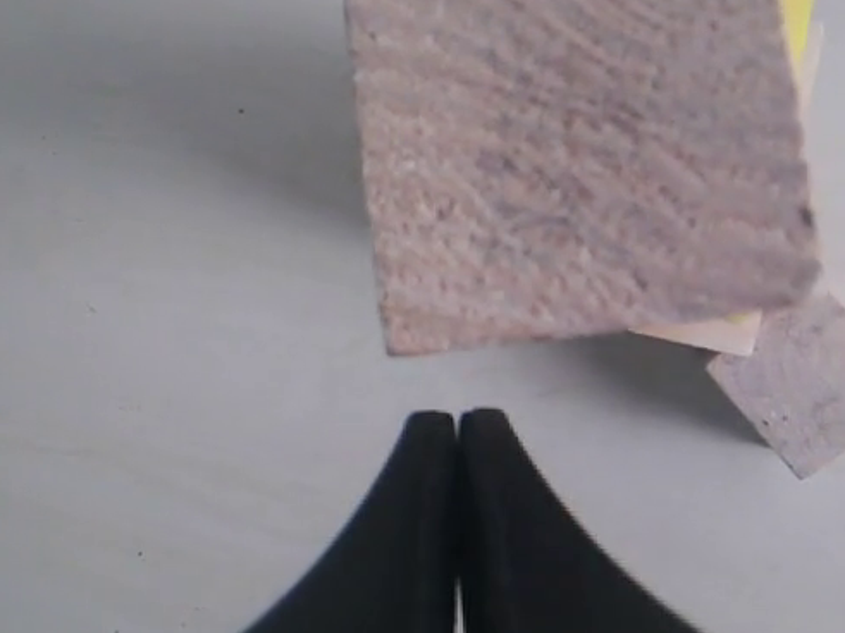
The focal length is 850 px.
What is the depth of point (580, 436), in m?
0.28
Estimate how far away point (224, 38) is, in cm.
31.9
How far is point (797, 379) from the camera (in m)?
0.23
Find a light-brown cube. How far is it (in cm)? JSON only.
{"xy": [579, 119], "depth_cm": 10.3}
